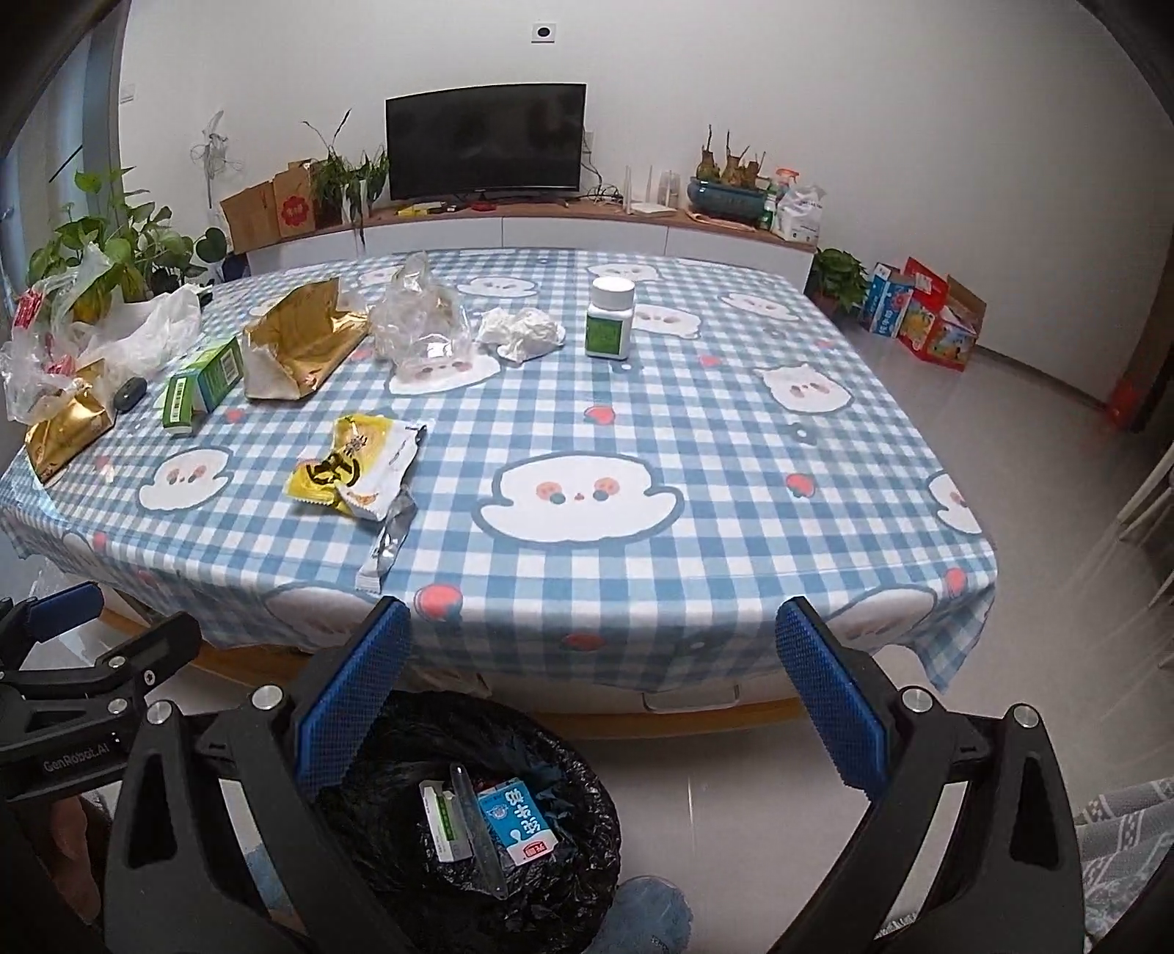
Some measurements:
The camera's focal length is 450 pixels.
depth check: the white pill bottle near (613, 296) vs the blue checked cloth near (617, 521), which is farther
The white pill bottle, I'd say.
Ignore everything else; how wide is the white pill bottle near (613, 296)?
About 41 millimetres.
